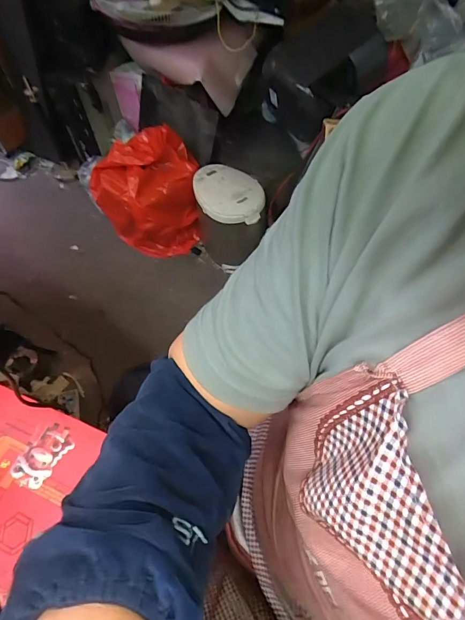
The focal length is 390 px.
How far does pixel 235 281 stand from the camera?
28.4 cm

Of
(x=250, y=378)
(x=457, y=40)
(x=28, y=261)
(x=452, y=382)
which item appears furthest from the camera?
(x=28, y=261)

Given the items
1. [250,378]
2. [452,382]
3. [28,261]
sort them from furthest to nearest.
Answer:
[28,261] > [250,378] > [452,382]

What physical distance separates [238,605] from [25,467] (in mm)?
349

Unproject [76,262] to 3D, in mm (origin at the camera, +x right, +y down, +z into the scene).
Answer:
(-623, -189, 1574)

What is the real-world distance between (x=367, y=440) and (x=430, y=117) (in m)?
0.165

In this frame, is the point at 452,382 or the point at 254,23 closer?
the point at 452,382

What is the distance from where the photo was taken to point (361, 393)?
0.219 meters

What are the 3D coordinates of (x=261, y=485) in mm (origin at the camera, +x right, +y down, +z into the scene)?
(30, 183, 411)

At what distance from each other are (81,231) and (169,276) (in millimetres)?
443

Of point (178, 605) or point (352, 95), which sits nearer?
point (178, 605)

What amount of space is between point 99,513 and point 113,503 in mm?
10

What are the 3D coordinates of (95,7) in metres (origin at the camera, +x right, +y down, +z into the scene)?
(-0.558, -1.233, 1.611)

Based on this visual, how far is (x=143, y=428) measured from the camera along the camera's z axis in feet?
0.862

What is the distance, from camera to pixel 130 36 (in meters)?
1.693

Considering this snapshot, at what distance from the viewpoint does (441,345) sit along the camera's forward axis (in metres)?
0.185

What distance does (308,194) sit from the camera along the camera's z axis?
0.224 metres

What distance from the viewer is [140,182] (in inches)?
54.27

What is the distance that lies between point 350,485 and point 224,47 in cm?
176.1

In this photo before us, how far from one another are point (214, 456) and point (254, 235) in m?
1.074

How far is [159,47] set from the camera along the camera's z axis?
5.642ft

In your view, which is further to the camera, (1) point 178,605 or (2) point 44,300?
(2) point 44,300

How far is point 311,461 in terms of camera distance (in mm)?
269
